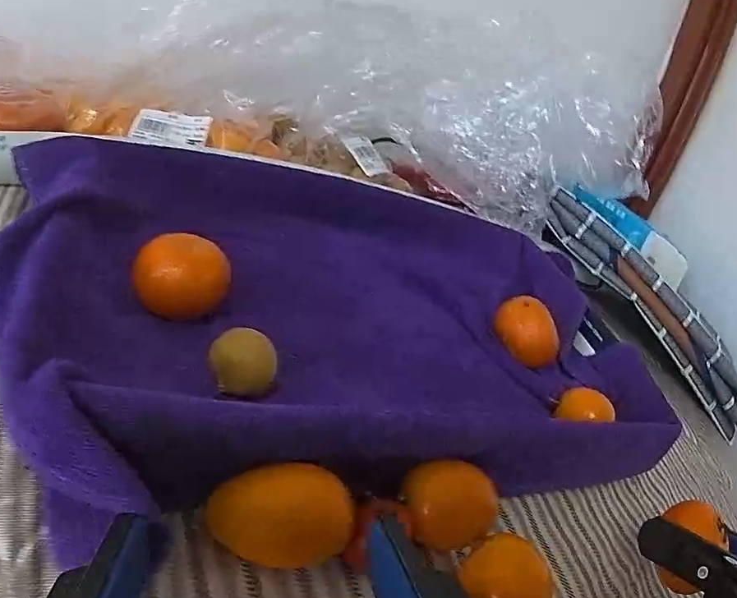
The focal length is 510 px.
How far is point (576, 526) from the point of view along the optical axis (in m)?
0.204

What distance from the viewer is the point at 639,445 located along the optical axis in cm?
23.0

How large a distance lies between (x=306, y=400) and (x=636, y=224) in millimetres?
460

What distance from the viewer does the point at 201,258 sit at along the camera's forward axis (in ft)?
0.641

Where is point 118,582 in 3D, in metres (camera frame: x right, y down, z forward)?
(-0.045, 0.052, 0.074)

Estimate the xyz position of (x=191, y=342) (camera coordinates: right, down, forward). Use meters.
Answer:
(-0.070, 0.016, 0.190)

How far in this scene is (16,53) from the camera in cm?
31.1

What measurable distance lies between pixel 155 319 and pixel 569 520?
20.3cm

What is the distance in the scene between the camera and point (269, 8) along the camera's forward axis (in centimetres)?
37.8

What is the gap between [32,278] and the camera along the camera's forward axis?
141 mm

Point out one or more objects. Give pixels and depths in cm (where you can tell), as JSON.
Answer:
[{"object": "purple towel", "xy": [349, 319], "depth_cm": 25.0}, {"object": "orange fruit", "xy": [279, 514], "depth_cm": 12.4}, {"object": "small red fruit", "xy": [361, 533]}]

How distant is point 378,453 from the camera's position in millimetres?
152

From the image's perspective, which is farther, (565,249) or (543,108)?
(565,249)

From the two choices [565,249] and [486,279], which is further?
[565,249]

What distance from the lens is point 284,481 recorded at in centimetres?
12.9

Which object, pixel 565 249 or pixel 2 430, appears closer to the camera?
pixel 2 430

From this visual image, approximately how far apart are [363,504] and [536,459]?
8.2cm

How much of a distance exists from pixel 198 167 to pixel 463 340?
0.592 ft
